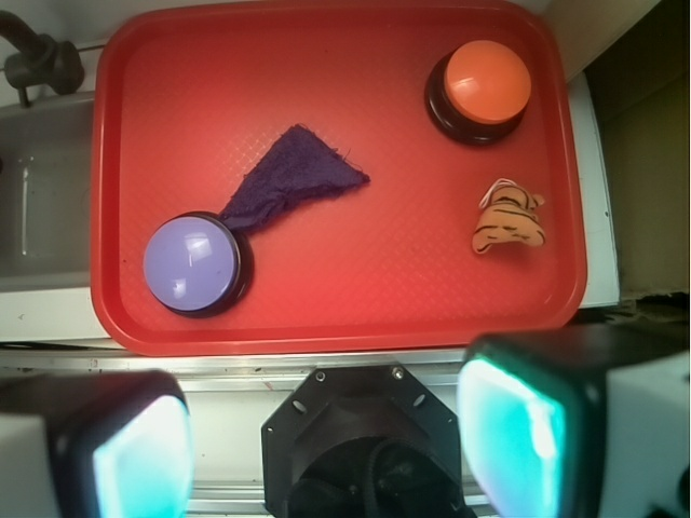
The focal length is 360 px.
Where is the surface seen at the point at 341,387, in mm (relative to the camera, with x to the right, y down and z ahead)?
(10, 94, 270)

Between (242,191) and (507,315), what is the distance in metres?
0.244

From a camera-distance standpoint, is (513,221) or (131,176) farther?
(131,176)

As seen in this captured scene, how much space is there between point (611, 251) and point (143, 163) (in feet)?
1.397

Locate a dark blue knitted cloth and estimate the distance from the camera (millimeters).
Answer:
(287,186), 281 millimeters

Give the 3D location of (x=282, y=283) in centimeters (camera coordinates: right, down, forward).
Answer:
(-3.8, 1.6, 29.7)

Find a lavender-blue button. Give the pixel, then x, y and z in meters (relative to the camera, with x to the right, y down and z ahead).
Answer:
(194, 262), at (-0.101, -0.001, 0.268)

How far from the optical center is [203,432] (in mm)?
288

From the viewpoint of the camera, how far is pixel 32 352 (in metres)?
0.295

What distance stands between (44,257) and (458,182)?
36.9 cm

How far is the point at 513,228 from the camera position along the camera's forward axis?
260 mm

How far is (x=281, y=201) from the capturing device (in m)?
0.284

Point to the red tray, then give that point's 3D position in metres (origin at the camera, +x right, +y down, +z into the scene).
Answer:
[409, 292], at (0.068, 0.024, 0.298)

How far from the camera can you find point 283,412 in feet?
0.900

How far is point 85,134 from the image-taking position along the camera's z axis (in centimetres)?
30.7

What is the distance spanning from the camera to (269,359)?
0.956 ft

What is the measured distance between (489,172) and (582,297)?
13.2cm

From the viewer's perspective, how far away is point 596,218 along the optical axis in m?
0.308

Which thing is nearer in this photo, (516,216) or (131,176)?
(516,216)

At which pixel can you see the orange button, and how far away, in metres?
[486,86], 0.272 metres
